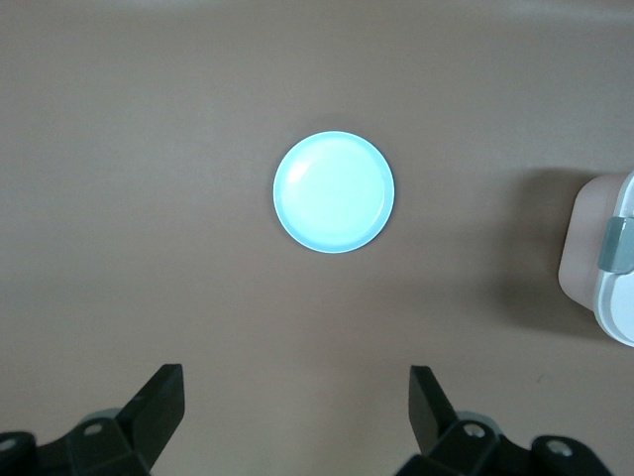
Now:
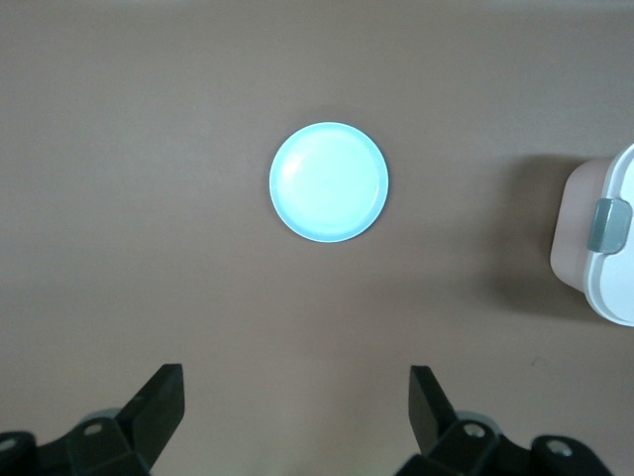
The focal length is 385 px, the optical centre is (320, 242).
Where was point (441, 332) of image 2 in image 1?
[445, 346]
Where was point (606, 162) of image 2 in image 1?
[619, 178]
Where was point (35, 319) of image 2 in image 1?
[34, 323]
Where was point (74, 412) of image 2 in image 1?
[72, 417]
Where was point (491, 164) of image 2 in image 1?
[500, 176]
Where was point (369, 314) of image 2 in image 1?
[371, 327]
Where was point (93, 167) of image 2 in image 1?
[96, 171]
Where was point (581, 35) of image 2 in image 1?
[595, 47]
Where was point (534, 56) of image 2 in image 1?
[546, 67]
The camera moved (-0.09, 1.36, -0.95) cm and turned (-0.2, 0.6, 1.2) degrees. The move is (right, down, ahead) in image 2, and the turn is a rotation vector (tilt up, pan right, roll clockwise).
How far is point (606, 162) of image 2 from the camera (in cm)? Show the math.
In image 1: (619, 178)
Lens distortion: small
Without the rotation = (619, 178) rotated by (0.2, -0.6, -1.2) degrees = (611, 171)
Shift in y = 171 - 162 = 9 px, too small to triangulate
Depth: about 50.6 cm
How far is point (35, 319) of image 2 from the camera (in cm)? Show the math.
In image 1: (34, 323)
Lens distortion: small
Without the rotation = (34, 323) rotated by (0.2, -0.6, -1.2) degrees = (30, 328)
Shift in y = 328 - 319 = 9 px, too small to triangulate
Depth: about 67.3 cm
